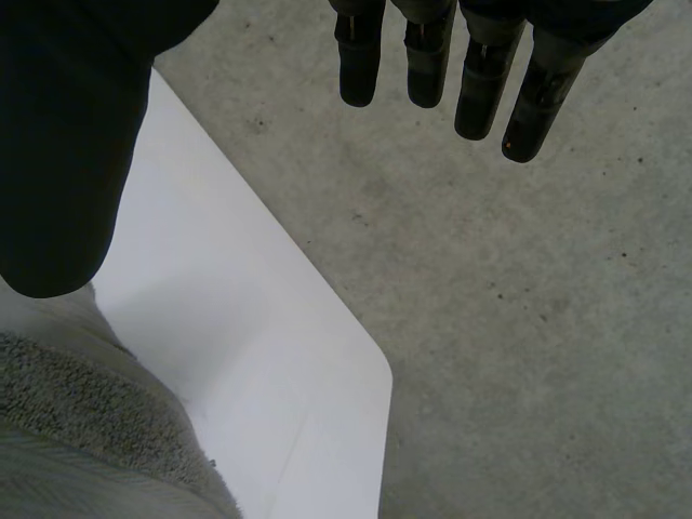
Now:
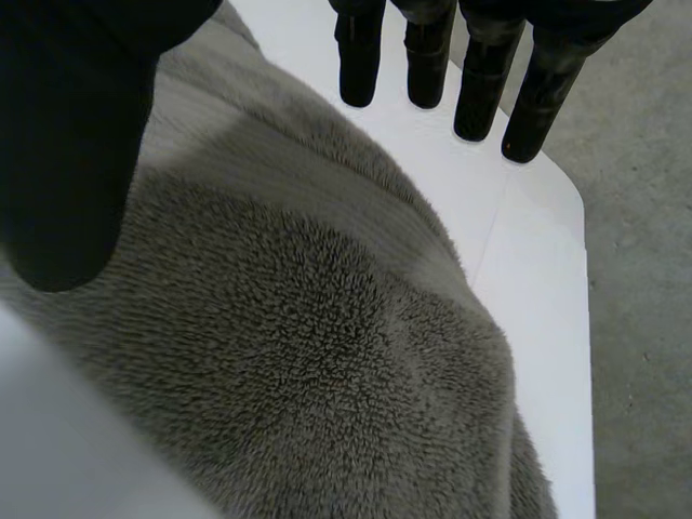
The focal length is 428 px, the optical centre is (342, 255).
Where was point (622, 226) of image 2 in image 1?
[423, 397]
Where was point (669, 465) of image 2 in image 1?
out of view
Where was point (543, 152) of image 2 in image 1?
[364, 329]
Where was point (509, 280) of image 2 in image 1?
[308, 491]
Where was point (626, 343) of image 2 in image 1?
[426, 498]
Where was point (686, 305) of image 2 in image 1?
[469, 466]
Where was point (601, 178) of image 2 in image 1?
[408, 356]
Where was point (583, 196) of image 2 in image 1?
[393, 369]
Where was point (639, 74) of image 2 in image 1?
[434, 282]
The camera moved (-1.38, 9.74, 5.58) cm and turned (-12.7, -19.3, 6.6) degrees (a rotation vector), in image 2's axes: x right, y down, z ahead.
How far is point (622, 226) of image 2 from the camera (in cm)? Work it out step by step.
In image 1: (423, 397)
Lens distortion: small
With the camera's turn undone = (423, 397) rotated by (12.7, 19.3, -6.6) degrees = (594, 289)
Parallax in y = 289 - 226 = 63 px
Pixels from centre = 289 - 255 = 34 px
Depth = (focal length * move down - pixels from centre * move ahead) / parallax = (428 * 9.74 - 34 * 5.58) / 63 = (4168.72 - 189.72) / 63 = 3979 / 63 = 63.2 cm
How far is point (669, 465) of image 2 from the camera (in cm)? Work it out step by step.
In image 1: out of view, so can't triangulate
Depth ≈ 81.5 cm
